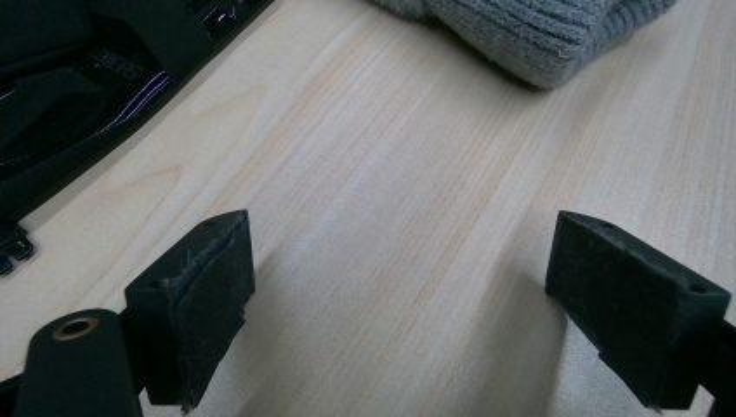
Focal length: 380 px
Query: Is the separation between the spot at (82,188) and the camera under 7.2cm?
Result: no
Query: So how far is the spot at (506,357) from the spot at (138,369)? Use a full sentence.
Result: Measured point to point, the spot at (506,357) and the spot at (138,369) are 8.1cm apart.
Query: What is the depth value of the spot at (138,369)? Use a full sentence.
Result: The range from the camera to the spot at (138,369) is 6.0cm.
